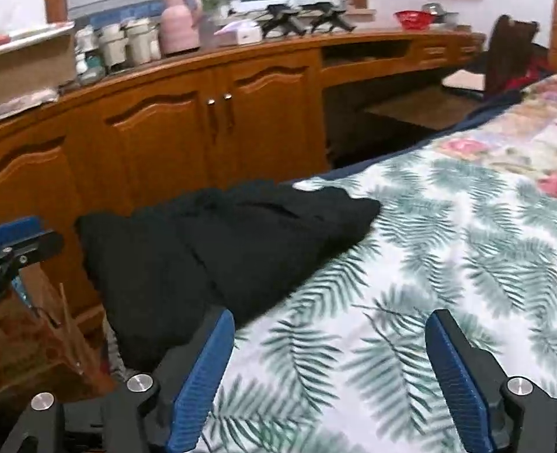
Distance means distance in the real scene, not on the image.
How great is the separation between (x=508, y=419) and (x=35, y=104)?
101.1cm

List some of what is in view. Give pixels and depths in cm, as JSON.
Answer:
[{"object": "tabletop", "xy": [281, 40], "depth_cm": 111.6}]

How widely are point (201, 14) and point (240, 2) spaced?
0.421 m

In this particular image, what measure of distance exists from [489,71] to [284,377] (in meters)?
1.266

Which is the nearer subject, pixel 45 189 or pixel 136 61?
pixel 45 189

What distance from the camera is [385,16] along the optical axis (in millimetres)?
1712

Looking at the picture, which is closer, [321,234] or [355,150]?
[321,234]

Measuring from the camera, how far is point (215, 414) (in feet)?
0.939

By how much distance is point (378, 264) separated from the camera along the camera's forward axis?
431mm

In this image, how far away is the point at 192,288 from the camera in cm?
38.9

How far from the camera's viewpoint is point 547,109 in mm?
1004

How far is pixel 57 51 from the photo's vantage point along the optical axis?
71.6 centimetres

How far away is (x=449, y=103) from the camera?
1.310 meters

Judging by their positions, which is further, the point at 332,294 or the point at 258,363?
the point at 332,294

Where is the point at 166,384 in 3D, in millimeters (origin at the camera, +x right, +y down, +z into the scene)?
(-30, 41, 85)

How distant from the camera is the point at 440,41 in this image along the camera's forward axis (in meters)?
1.454

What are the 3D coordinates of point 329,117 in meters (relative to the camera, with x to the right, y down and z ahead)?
(0.196, -0.439, 1.390)

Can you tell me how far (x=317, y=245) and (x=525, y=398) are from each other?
0.361 metres
